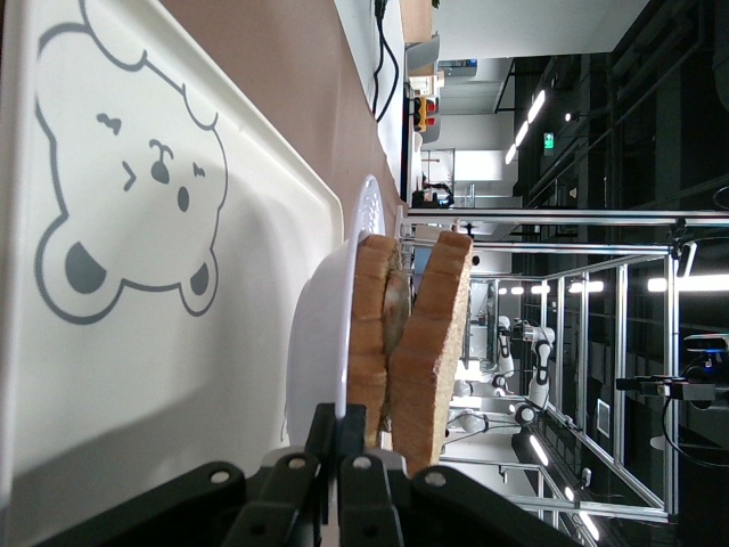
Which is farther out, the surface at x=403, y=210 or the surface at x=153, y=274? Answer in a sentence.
Of the pair the surface at x=403, y=210 and the surface at x=153, y=274, the one farther out is the surface at x=403, y=210.
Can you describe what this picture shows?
A sideways view from a robot's gripper shows bread slices stacked on a white dish beside a cream tray with a cartoon bear on it, with metal frames and white robot arms in the background.
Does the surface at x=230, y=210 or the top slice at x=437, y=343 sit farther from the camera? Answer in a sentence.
Between the surface at x=230, y=210 and the top slice at x=437, y=343, the greater distance from the camera belongs to the surface at x=230, y=210.
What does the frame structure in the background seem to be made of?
Silvery metal, probably aluminium
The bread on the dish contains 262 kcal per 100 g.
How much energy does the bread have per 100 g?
262 kcal
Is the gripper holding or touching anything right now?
The black gripper's fingers are right by the white dish and bread, but it isn't clear that they are gripping anything.
